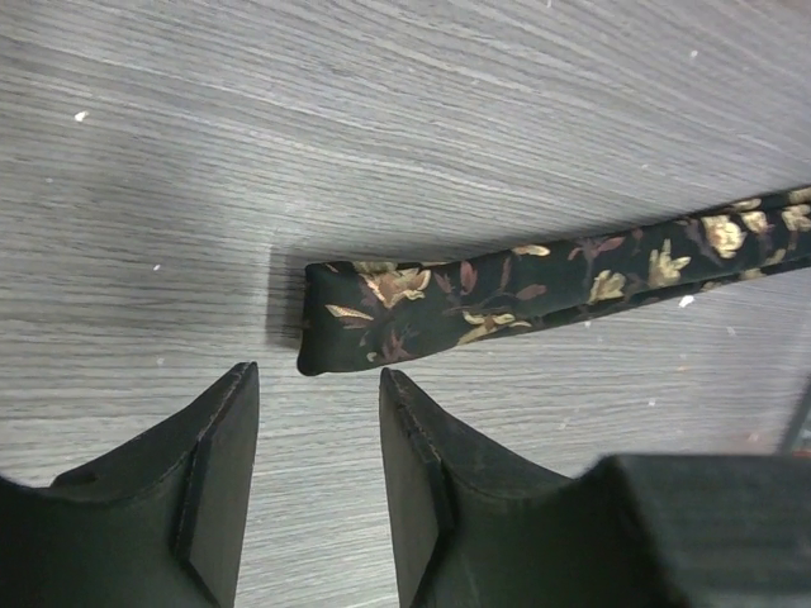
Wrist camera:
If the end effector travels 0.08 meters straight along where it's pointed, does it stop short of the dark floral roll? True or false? False.
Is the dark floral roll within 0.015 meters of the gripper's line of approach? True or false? False.
